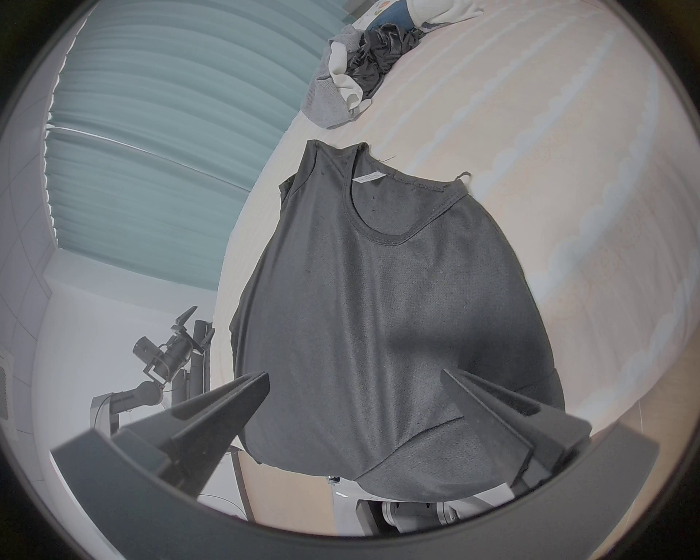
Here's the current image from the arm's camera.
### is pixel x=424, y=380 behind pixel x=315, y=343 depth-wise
No.

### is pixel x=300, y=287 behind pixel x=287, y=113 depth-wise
No.

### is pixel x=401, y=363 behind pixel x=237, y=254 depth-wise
No.

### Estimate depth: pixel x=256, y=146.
121.8 centimetres.

